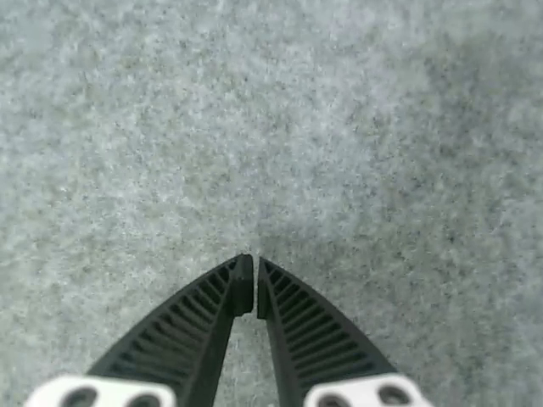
Estimate the true distance between the point at <256, 321> and the point at <489, 354>.
They're about 8.3 centimeters apart.
Estimate the true distance between the point at <153, 31> and the point at <495, 64>.
They're about 13.0 centimeters apart.
Estimate the true distance between the point at <402, 30> and the point at <349, 23>.
They're about 2.0 centimeters apart.
